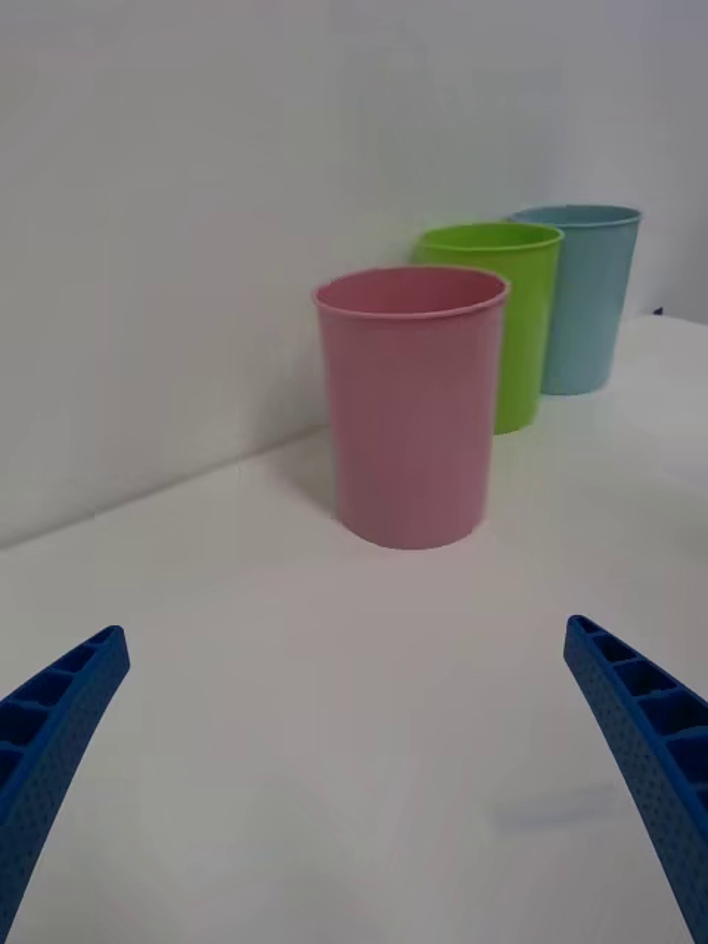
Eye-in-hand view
**Measured side to side, is the pink bin larger than 110 mm?**
Yes

**Can you estimate how long the pink bin is, in millimetres? Digits only.**
268

**How far is the pink bin from where the picture was taken, in millimetres? Digits only.**
452

